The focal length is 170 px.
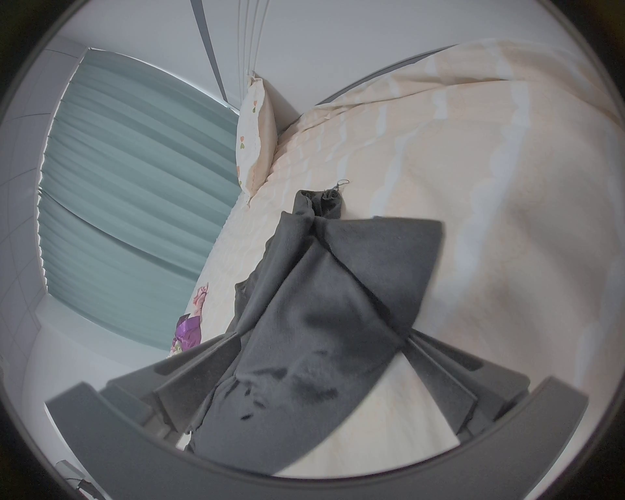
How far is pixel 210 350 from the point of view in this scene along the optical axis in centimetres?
6.4

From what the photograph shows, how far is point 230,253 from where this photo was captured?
48.1 cm

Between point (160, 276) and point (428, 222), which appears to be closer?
point (428, 222)

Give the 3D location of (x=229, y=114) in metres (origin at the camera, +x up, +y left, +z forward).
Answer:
(1.142, 0.688, 1.089)

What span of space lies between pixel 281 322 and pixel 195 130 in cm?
166.8

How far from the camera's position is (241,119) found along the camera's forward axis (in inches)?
18.36

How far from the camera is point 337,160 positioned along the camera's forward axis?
7.79 inches

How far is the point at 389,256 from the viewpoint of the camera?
0.09m

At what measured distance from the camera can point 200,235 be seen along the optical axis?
143.9cm

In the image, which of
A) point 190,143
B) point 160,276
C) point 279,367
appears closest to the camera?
point 279,367

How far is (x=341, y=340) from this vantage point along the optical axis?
0.277 feet

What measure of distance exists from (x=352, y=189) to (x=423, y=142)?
0.07 metres

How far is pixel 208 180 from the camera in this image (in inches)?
49.98

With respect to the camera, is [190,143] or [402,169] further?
[190,143]

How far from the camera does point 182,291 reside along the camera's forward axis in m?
1.57

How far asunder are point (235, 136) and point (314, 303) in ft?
5.33

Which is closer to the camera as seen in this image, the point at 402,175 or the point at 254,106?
the point at 402,175

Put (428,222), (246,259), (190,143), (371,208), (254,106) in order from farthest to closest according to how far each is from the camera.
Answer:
(190,143) → (254,106) → (246,259) → (371,208) → (428,222)

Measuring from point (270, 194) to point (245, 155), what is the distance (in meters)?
0.24

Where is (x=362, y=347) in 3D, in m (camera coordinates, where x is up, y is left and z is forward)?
(-0.050, -0.026, 0.077)

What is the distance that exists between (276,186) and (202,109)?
1.42m

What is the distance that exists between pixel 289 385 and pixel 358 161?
0.20 metres

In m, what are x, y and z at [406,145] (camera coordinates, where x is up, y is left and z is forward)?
(0.085, -0.077, 0.112)
